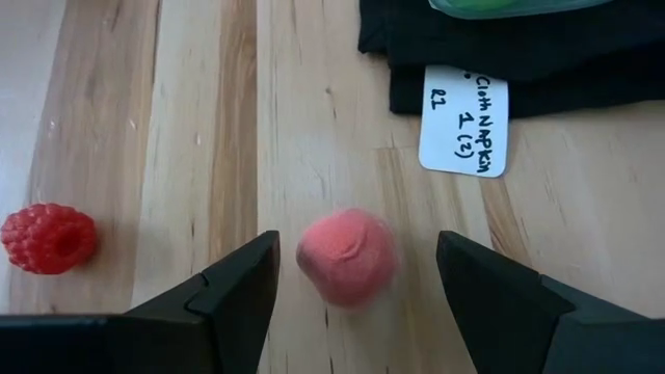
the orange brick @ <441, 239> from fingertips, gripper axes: not in frame
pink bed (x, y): no pink bed visible
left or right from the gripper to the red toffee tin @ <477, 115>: no red toffee tin visible
white tag (x, y): <464, 123>
pixel of the red raspberry: <47, 238>
